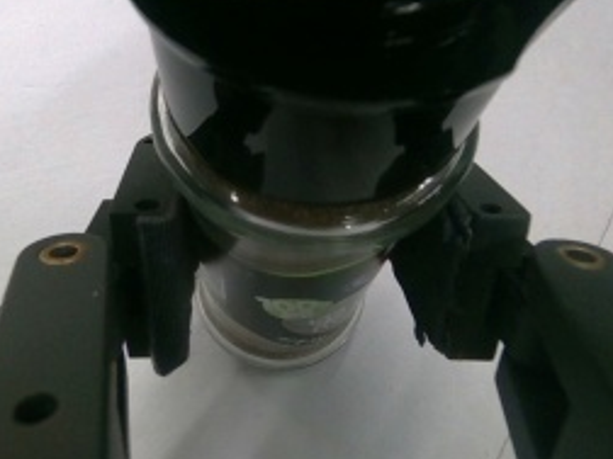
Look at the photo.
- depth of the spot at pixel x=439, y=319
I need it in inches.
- 2.8 in
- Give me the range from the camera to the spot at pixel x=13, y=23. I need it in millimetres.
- 169 mm
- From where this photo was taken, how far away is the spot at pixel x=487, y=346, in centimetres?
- 7.0 cm
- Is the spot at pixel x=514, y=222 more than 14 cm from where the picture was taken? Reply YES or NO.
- NO
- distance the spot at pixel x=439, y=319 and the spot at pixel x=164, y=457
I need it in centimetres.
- 7.9 cm
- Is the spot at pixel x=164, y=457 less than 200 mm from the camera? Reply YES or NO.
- YES
